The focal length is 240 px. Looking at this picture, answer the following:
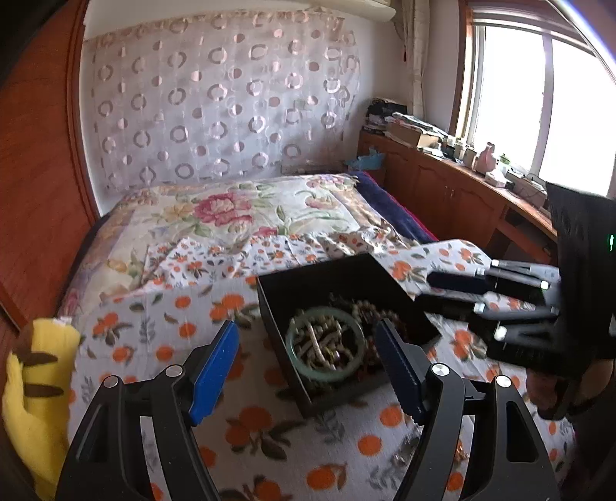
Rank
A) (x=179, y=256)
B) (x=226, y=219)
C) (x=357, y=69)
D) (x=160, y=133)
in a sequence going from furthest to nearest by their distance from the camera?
(x=357, y=69) > (x=160, y=133) > (x=226, y=219) > (x=179, y=256)

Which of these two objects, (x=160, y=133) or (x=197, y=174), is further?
(x=197, y=174)

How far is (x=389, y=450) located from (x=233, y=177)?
206.6 cm

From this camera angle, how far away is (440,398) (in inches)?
2.22

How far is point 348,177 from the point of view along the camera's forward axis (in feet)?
4.519

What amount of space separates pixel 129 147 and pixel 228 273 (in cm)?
167.9

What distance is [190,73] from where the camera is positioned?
118.5 cm

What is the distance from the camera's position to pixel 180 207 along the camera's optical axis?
38.31 inches

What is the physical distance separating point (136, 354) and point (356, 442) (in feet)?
0.757

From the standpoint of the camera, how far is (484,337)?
0.106m

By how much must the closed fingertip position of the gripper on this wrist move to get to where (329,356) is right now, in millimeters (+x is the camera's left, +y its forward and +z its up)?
(-20, 69, -49)

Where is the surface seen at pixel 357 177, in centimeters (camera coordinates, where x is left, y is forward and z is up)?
(-30.4, 135.0, 51.4)

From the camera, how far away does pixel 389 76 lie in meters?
1.644

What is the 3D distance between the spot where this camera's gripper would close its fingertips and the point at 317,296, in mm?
125

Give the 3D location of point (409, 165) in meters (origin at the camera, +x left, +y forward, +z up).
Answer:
(-0.752, 1.542, 0.716)

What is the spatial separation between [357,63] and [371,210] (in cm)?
156.3

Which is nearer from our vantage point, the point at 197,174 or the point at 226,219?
the point at 226,219

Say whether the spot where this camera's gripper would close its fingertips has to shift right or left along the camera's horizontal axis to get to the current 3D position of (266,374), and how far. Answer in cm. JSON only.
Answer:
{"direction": "left", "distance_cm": 3.7}

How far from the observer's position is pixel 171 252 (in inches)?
27.20

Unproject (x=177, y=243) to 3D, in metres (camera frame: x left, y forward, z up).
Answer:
(0.461, 0.751, 0.067)

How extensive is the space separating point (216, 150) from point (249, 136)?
29.2 centimetres

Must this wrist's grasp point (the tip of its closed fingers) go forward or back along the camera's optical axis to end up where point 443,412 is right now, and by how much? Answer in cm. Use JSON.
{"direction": "back", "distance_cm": 8.0}

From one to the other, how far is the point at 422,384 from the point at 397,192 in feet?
6.186

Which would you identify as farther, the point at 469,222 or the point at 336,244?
the point at 469,222

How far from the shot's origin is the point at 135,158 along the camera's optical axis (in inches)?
55.39

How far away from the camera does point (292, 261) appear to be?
735 millimetres

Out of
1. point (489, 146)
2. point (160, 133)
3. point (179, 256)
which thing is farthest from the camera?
point (160, 133)
